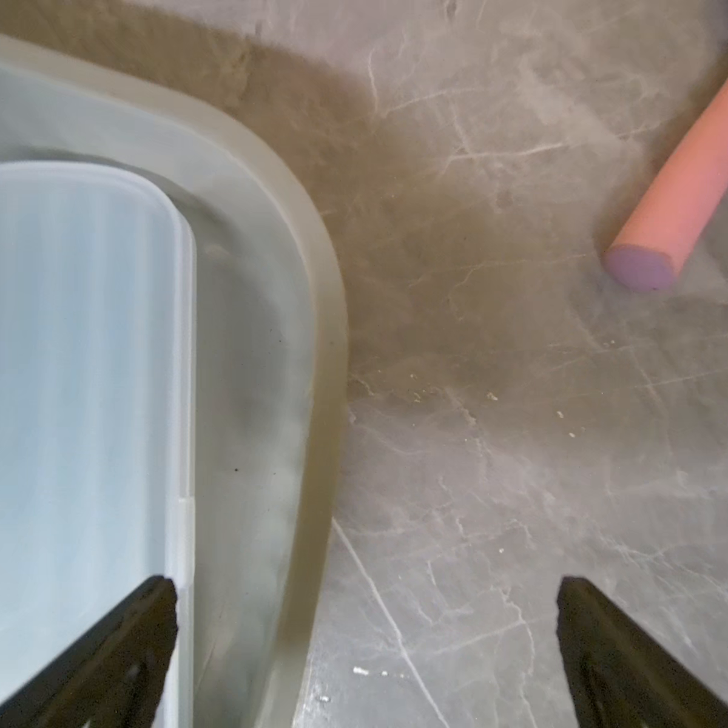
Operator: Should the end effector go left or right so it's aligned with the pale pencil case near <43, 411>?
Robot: left
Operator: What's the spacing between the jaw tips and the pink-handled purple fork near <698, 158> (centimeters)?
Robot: 18.8
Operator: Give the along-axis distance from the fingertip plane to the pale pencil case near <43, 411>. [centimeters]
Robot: 4.1
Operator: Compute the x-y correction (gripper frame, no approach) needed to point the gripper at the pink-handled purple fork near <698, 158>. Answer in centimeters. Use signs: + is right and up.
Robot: [12.7, 8.4]
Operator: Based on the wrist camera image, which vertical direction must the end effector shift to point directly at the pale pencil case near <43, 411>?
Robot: up
